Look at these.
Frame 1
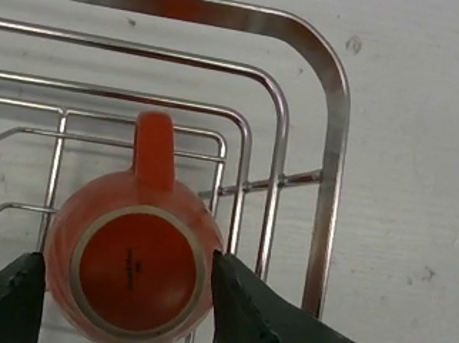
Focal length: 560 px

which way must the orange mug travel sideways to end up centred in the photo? right
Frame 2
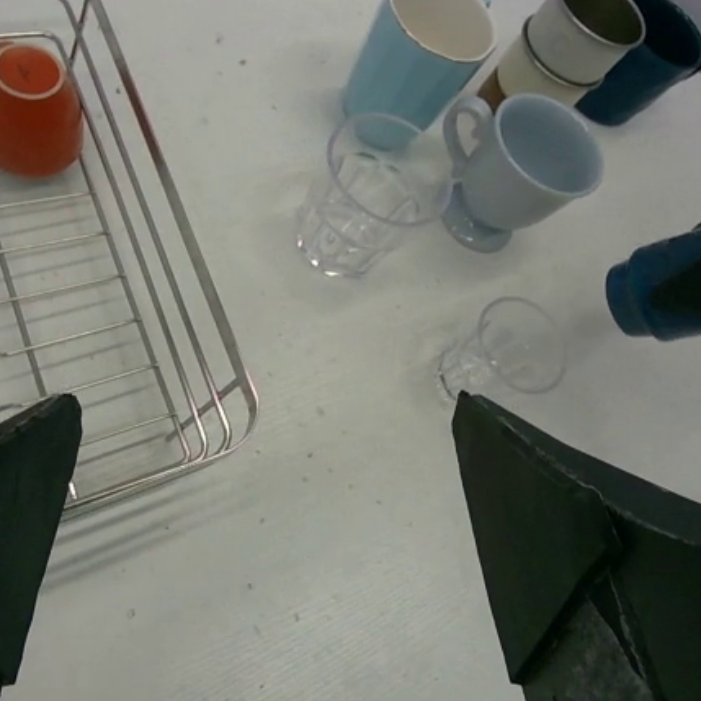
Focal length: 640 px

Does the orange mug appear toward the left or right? left
